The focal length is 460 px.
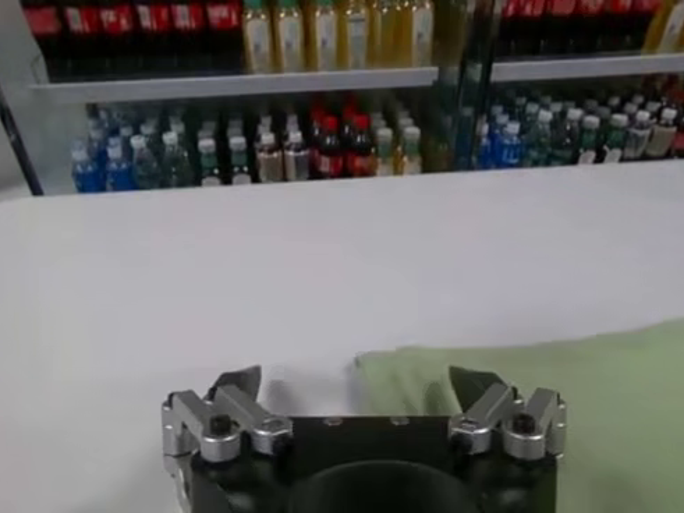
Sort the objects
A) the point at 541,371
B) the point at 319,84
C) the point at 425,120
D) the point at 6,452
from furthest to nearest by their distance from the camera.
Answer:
the point at 425,120, the point at 319,84, the point at 541,371, the point at 6,452

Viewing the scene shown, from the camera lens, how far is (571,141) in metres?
1.22

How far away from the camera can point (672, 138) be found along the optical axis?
125.5cm

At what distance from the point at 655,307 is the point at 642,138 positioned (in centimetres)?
117.0

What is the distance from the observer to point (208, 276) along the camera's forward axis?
304 millimetres

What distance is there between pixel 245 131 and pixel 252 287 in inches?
38.63

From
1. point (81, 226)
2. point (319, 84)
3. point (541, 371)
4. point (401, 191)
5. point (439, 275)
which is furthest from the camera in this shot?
point (319, 84)

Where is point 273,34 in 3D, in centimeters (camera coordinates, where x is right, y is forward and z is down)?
(-14.9, 99.9, -48.2)

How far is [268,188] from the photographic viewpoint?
1.324 ft

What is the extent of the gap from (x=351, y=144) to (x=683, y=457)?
101.2 cm

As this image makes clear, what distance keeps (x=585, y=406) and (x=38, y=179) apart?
1.15 meters

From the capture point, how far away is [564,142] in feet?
4.01

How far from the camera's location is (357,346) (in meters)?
0.26

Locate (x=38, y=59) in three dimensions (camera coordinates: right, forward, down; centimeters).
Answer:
(-64.7, 95.8, -41.9)

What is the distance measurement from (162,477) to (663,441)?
0.23m

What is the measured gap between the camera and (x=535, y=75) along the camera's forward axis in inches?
43.44

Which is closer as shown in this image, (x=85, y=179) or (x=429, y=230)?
(x=429, y=230)

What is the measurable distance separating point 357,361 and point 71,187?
109.3 centimetres

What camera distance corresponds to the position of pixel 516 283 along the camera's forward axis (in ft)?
0.99

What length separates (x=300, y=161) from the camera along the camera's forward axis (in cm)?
113.2

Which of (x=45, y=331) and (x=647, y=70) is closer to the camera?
(x=45, y=331)

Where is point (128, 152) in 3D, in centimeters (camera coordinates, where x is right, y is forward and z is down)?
(-50.8, 108.0, -24.6)

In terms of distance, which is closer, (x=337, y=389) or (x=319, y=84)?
(x=337, y=389)
